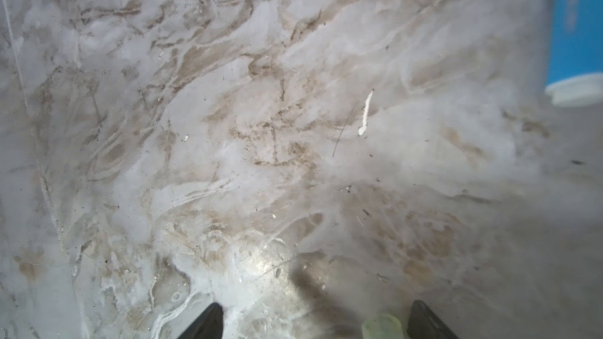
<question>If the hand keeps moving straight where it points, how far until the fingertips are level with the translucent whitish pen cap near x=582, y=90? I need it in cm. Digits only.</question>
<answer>1.5</answer>
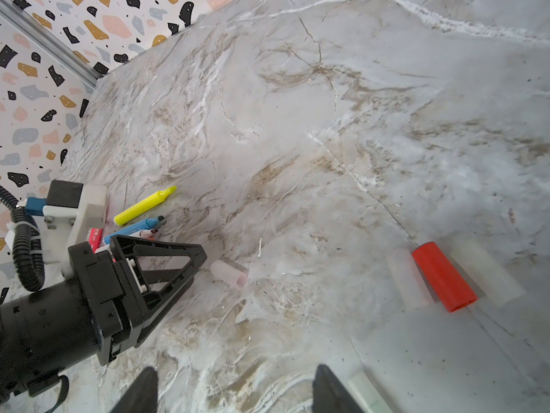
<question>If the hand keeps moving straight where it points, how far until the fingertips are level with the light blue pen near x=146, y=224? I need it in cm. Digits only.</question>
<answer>26.5</answer>
